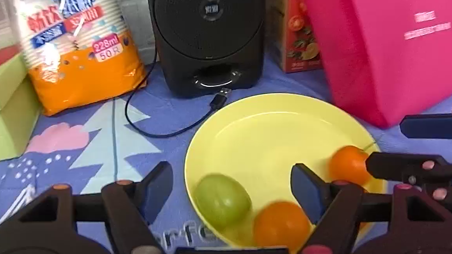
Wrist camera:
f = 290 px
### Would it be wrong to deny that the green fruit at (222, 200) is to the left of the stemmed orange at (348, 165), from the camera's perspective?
Yes.

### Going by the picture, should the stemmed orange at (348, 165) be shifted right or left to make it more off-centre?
Right.

